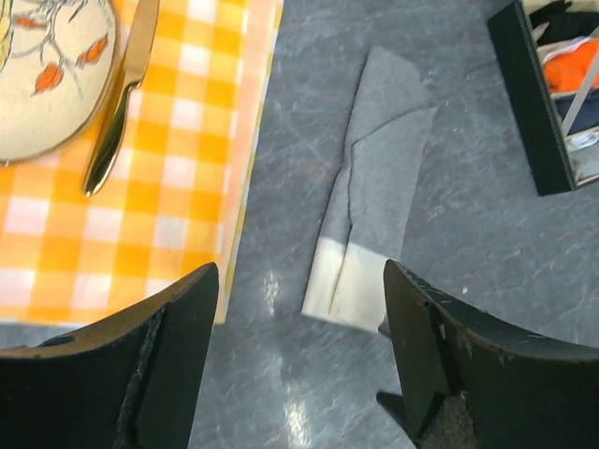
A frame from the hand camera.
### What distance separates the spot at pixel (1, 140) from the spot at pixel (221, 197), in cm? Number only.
16.1

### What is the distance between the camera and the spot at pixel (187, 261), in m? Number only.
0.307

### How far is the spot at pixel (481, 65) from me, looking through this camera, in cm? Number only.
47.6

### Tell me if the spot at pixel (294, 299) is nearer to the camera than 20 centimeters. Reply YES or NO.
NO.

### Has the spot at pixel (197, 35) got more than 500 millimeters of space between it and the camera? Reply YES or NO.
NO.

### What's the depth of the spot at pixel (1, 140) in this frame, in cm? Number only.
25.9

